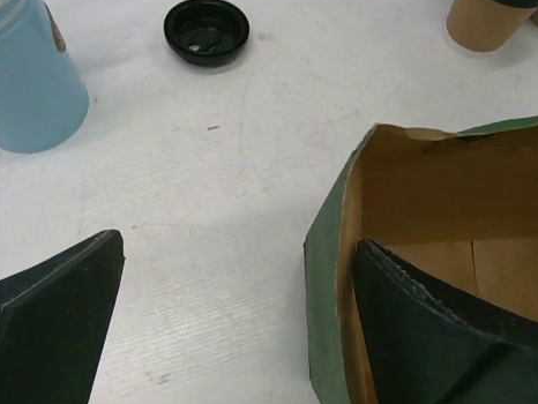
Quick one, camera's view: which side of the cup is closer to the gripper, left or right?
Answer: right
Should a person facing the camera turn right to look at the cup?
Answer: yes
